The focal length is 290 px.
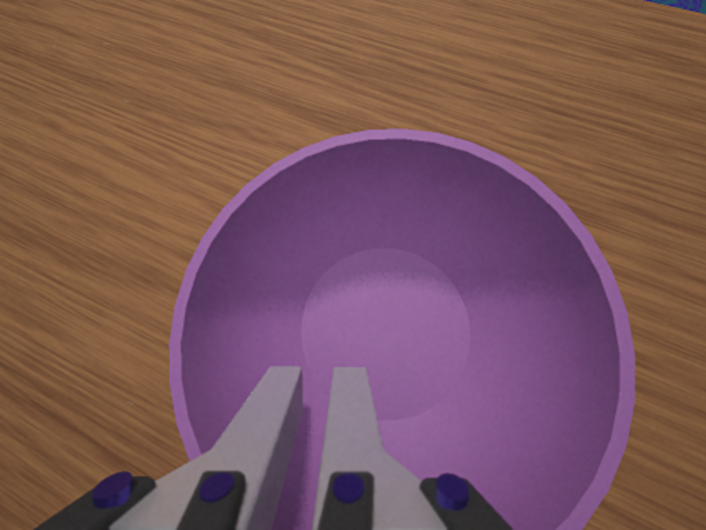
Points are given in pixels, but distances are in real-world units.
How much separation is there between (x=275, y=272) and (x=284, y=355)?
2.8 centimetres

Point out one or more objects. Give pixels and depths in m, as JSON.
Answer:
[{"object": "bowl", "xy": [429, 318], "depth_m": 0.098}]

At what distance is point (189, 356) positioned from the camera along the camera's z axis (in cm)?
7.3

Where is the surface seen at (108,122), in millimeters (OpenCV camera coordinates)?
(-112, -65, 133)

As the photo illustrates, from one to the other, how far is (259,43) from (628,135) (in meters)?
0.16

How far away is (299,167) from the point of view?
0.08 m

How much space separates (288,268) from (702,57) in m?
0.18

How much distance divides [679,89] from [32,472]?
278 mm

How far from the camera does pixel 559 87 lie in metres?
0.12

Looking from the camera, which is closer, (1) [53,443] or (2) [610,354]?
(2) [610,354]

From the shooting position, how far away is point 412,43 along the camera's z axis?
0.421 ft

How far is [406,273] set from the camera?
0.10 metres

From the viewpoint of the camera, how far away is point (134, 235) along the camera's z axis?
0.12 m

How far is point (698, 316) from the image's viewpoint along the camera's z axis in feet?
0.31

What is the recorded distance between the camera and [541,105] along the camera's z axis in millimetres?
117

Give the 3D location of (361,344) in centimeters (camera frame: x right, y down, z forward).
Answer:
(0.3, 2.7, 9.8)

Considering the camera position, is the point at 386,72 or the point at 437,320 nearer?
the point at 437,320

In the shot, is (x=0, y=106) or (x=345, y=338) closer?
(x=345, y=338)
